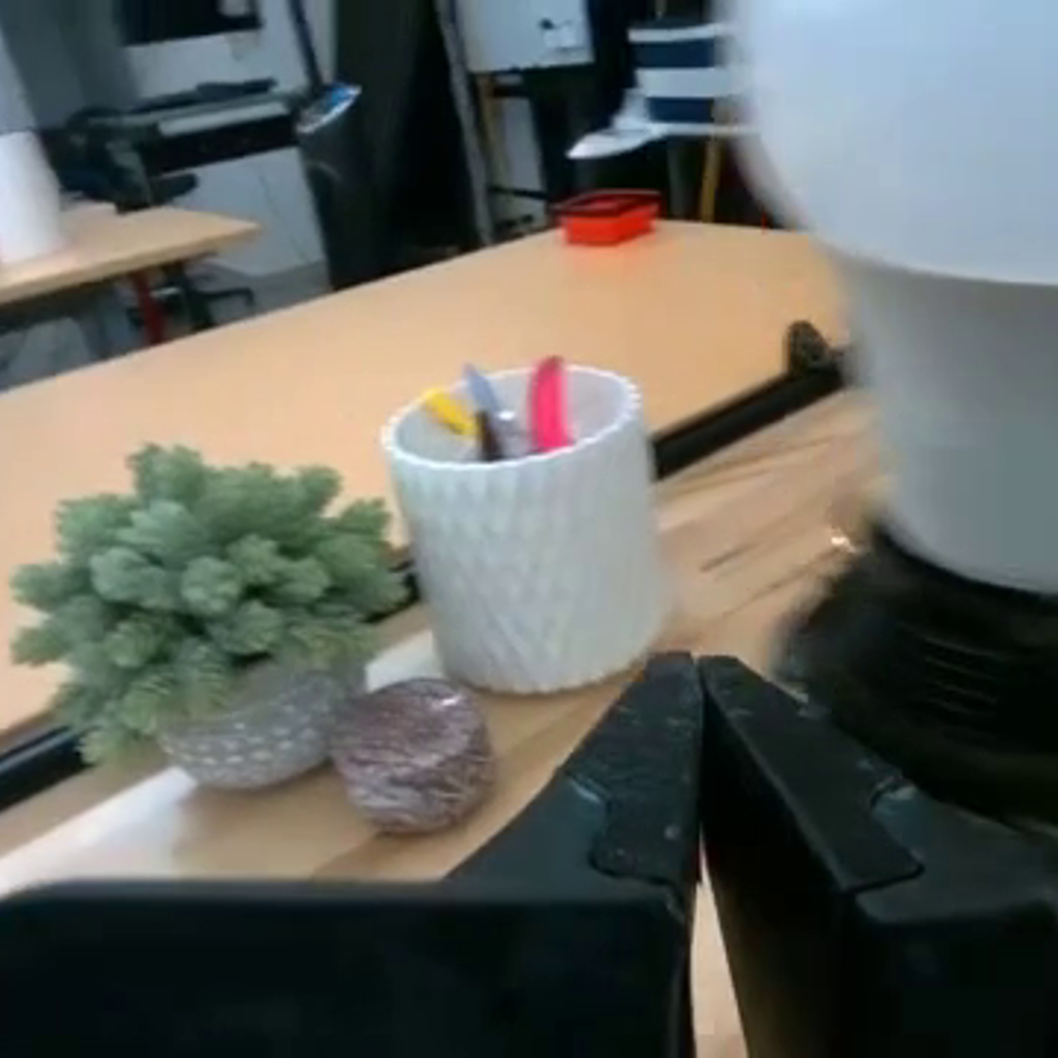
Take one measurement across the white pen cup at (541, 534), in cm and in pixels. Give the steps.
Physical size: about 11.4 cm
Opposite edges: (413, 564), (653, 508)
Apparent size = sqrt((653 - 413)^2 + (564 - 508)^2) = 246 px
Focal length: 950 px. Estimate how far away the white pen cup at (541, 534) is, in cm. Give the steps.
Distance = focal length * physical size / apparent size = 950 * 11.4 / 246 = 44.0 cm
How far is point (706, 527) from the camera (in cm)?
58.8
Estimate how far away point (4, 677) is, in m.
0.535
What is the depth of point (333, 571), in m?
0.388
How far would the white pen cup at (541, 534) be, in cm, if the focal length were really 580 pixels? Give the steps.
Distance = focal length * physical size / apparent size = 580 * 11.4 / 246 = 26.9 cm
